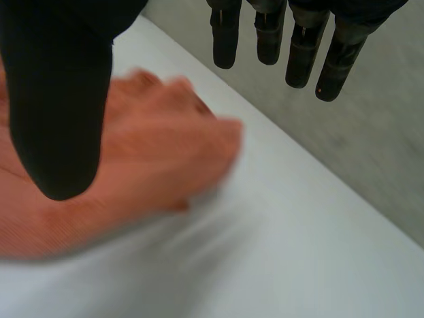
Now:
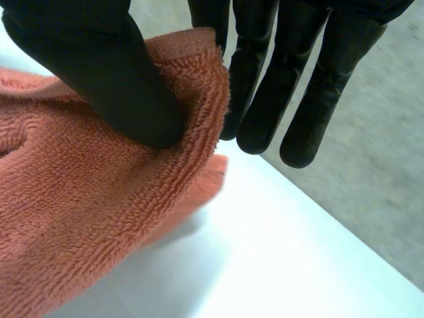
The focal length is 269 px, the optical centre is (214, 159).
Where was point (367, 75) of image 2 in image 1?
[408, 57]
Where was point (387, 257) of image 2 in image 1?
[422, 244]
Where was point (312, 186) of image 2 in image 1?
[346, 170]
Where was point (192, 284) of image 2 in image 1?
[224, 249]
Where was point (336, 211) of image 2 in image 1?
[370, 196]
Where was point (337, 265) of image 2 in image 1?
[363, 246]
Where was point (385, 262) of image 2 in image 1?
[420, 248]
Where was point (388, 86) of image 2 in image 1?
out of view
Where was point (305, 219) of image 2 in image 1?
[335, 202]
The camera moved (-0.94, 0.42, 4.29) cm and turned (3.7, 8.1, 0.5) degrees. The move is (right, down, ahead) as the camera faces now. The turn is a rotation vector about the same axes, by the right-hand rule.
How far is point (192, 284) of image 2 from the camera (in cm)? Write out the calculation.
Same point in image 1: (224, 249)
Lens distortion: small
Corrected for the turn = (224, 249) rotated by (-3.7, -8.1, -0.5) degrees = (187, 269)
Shift in y = 269 − 284 = -15 px
Pixels from centre = 269 − 159 = 110 px
Depth = (focal length × move down − pixels from centre × move ahead) / shift = (269 × 0.42 − 110 × 4.29) / (-15) = (112.98 − 471.9) / (-15) = -358.92 / (-15) = 23.9 cm
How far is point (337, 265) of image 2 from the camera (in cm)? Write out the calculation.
Same point in image 1: (363, 246)
Lens distortion: small
Corrected for the turn = (363, 246) rotated by (-3.7, -8.1, -0.5) degrees = (320, 258)
Shift in x = 320 − 337 = -17 px
Pixels from centre = 320 − 214 = 106 px
Depth = (focal length × move right − pixels from centre × move ahead) / shift = (269 × (-0.94) − 106 × 4.29) / (-17) = (-252.86 − 454.74) / (-17) = -707.6 / (-17) = 41.6 cm
